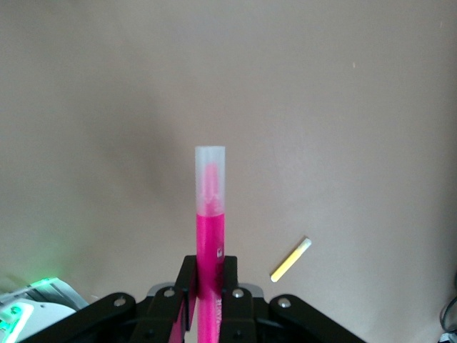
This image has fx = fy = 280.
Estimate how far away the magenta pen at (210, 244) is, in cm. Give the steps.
Actual span ≈ 1.5 cm
Opposite edges: (196, 244), (224, 244)
Span in pixels = 224 − 196 = 28 px
Distance from the camera = focal length × actual span / span in pixels = 280 × 1.5 / 28 = 15.0 cm
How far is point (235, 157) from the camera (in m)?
0.46
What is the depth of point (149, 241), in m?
0.53
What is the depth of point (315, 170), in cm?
49.9
